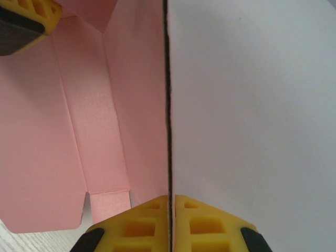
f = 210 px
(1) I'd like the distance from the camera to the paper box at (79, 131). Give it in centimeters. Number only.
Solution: 19
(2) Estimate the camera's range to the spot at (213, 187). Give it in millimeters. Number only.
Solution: 245
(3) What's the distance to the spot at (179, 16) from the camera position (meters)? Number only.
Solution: 0.28
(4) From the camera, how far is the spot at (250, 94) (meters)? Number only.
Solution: 0.28
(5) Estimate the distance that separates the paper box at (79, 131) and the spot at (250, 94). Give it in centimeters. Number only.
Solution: 22
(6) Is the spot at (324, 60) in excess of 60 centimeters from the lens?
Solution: No.
